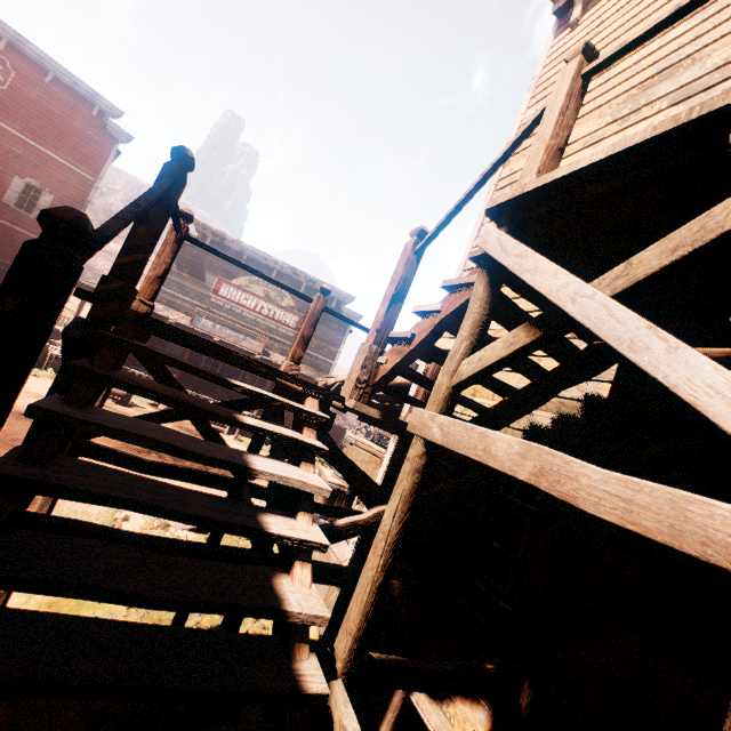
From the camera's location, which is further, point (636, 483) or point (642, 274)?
point (642, 274)

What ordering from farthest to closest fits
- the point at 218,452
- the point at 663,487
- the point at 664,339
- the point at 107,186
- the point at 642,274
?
the point at 107,186, the point at 218,452, the point at 642,274, the point at 664,339, the point at 663,487

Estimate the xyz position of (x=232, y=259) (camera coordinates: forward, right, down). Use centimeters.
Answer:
(399, -145, -115)

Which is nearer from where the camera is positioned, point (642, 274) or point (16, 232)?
point (642, 274)

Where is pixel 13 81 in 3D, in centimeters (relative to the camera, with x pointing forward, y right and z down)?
(1666, -1606, -1293)

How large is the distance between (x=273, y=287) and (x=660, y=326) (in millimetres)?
19032

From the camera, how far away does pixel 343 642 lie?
193 centimetres

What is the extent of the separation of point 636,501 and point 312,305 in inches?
148

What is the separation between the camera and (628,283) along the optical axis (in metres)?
1.42

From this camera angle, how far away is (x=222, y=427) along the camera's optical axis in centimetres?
1609

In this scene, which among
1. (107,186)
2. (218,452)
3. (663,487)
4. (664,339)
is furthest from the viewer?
(107,186)

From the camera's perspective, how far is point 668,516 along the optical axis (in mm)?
998

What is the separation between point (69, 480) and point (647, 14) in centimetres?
776

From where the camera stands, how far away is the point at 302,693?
153cm

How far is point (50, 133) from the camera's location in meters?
17.8

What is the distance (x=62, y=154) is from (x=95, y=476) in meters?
24.2

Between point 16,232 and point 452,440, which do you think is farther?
point 16,232

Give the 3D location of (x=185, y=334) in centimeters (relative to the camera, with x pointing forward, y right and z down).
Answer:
(250, -123, -22)

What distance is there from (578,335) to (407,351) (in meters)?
1.49

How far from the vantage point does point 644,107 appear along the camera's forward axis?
420cm

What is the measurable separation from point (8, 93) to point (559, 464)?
26.2 meters

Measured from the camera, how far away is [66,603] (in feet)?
13.8

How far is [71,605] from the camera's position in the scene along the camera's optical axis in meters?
4.18
